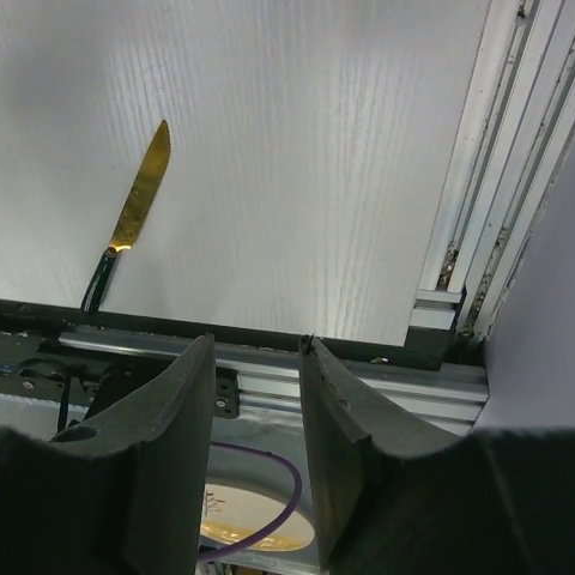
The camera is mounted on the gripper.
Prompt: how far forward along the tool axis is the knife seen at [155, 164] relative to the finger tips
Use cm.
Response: 16.1cm

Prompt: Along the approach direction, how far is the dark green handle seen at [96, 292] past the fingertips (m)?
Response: 0.152m

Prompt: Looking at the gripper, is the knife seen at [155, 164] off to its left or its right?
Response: left

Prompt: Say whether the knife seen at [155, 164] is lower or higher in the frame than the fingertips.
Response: higher

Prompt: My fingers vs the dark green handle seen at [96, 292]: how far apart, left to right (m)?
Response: left by 0.130m

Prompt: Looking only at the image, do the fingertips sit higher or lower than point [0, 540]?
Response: higher

